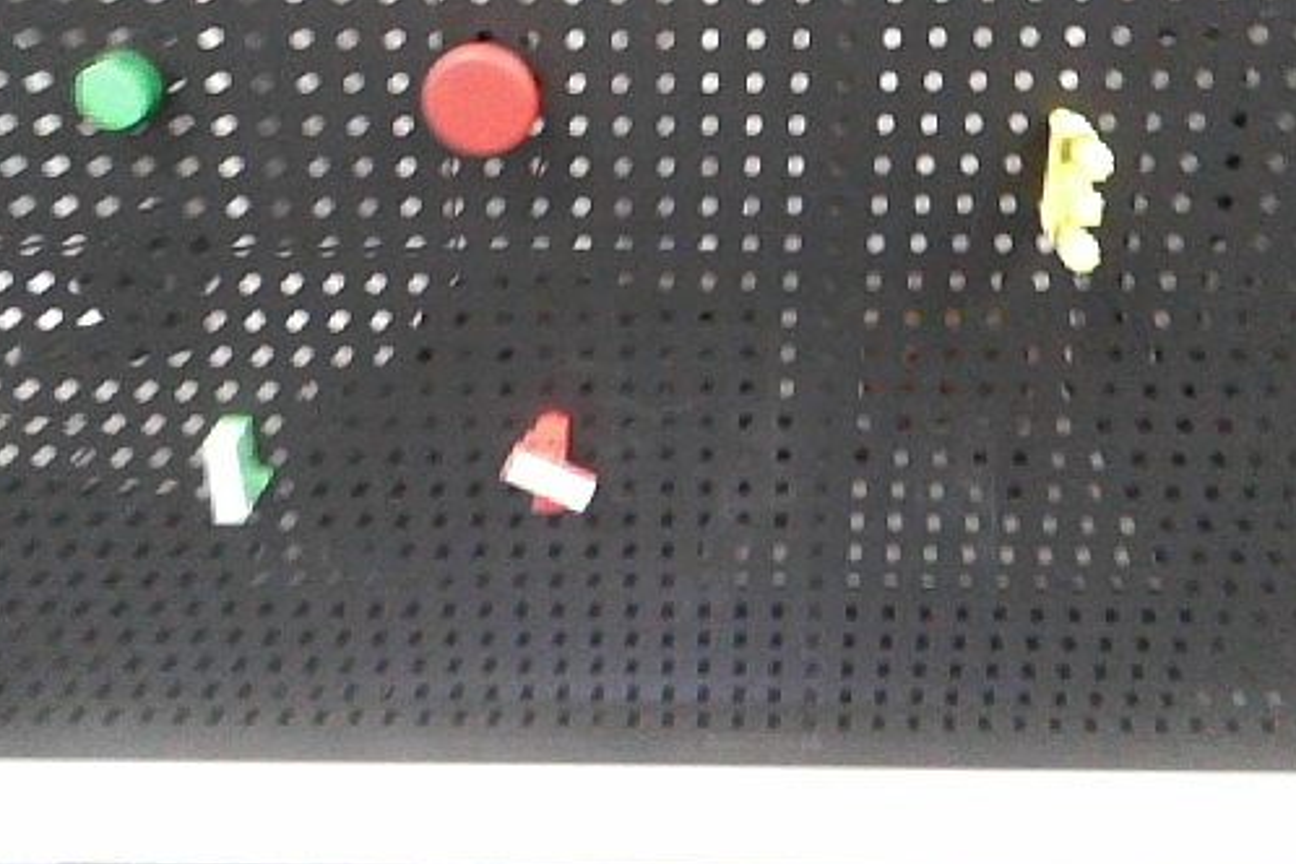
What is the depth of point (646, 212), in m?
0.478
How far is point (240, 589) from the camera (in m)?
0.562
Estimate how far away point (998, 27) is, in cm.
44.5
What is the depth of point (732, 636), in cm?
56.4
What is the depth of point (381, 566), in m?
0.548
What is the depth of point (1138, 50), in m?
0.451
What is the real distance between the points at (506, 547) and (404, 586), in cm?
5.1
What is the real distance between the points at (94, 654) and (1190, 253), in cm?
49.9
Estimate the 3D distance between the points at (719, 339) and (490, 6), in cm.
15.4
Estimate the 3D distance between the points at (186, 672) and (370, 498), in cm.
14.0
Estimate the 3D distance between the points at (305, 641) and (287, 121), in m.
0.240
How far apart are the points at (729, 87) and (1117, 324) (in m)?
0.180
